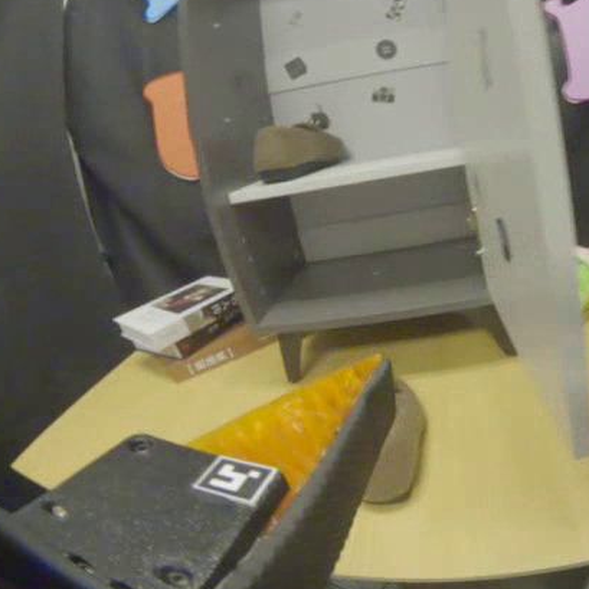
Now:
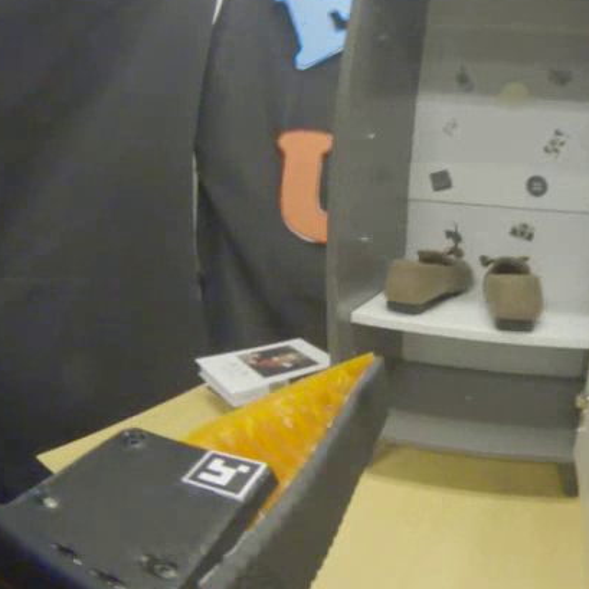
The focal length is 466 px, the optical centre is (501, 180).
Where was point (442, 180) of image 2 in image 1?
[297, 67]
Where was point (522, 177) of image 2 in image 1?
[371, 45]
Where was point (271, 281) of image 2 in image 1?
[167, 232]
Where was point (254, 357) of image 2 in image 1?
[167, 302]
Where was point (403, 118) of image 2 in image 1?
[250, 22]
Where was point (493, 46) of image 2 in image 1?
out of view
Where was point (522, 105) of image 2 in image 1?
out of view
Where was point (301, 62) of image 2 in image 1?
[151, 16]
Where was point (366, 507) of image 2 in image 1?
hidden
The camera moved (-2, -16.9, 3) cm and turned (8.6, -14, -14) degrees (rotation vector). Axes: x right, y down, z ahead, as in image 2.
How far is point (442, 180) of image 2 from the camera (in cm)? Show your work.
Match in image 1: (297, 67)
Lens distortion: too large to triangulate
Estimated depth ≈ 81.9 cm
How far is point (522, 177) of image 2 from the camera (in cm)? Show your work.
Match in image 1: (371, 45)
Lens distortion: too large to triangulate
Estimated depth ≈ 80.3 cm
